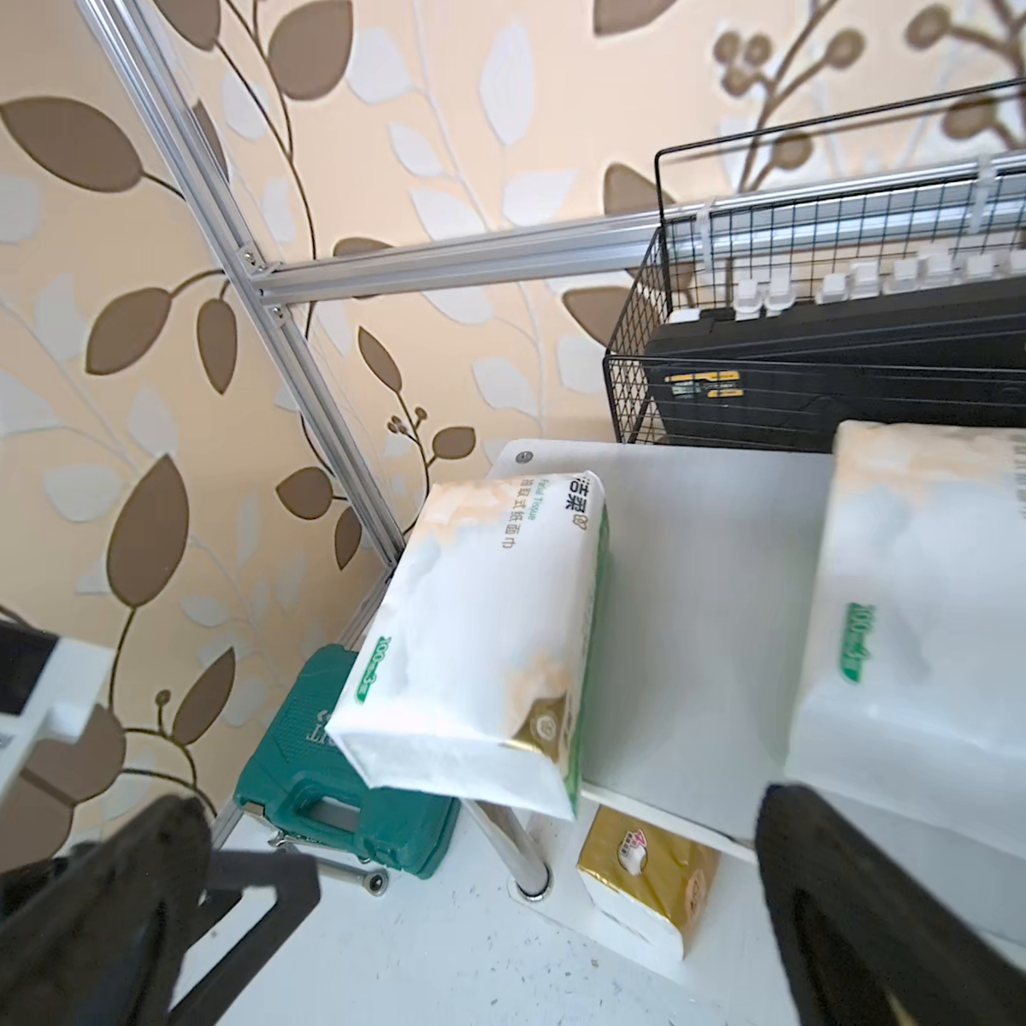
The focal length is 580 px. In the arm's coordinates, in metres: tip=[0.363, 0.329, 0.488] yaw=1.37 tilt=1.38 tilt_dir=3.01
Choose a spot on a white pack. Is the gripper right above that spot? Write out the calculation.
White pack: pixel (459, 703)
Spot straight below the gripper: (567, 978)
Error right in the image ≈ -0.026 m
Error up in the image ≈ 0.073 m
Image right, in the arm's axes = (cos(yaw), sin(yaw)) = (cos(1.37), sin(1.37)) = (0.199, 0.980)
Image up, in the arm's axes = (-sin(yaw), cos(yaw)) = (-0.980, 0.199)
Move = error right * image right + error up * image up = -0.026 * (0.199, 0.980) + 0.073 * (-0.980, 0.199) = (-0.077, -0.011) m
Goal = tip + move = (0.363, 0.329) + (-0.077, -0.011) = (0.286, 0.318) m
Length of the move = sqrt((-0.077)^2 + (-0.011)^2) = 0.078 m
Lined up (within 0.02 m)? 0.078 >= 0.02, so no
